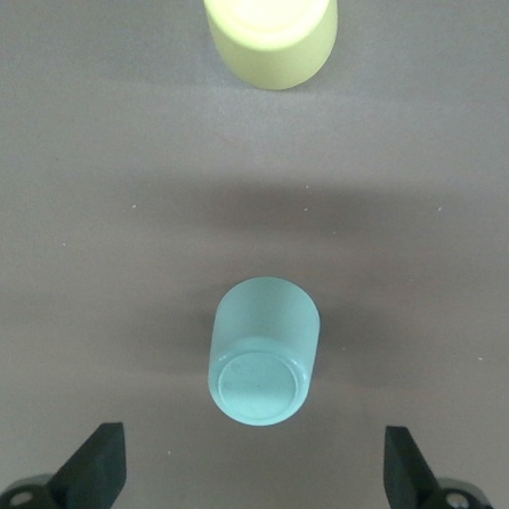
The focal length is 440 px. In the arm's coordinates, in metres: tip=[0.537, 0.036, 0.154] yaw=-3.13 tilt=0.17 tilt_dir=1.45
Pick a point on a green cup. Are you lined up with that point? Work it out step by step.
Green cup: pixel (261, 353)
Where the gripper would land: (270, 345)
Offset right in the image ≈ -0.004 m
Offset up in the image ≈ -0.003 m
Image right, in the arm's axes = (cos(yaw), sin(yaw)) = (cos(-3.13), sin(-3.13)) = (-1.000, -0.012)
Image up, in the arm's axes = (-sin(yaw), cos(yaw)) = (0.012, -1.000)
Move = offset right × image right + offset up × image up = -0.004 × (-1.000, -0.012) + (-0.003) × (0.012, -1.000) = (0.004, 0.003) m
Target = tip + move = (0.537, 0.036) + (0.004, 0.003) = (0.541, 0.039) m
Distance to move = √(0.004² + 0.003²) = 0.005 m
Lined up (within 0.02 m)? 0.005 < 0.02, so yes
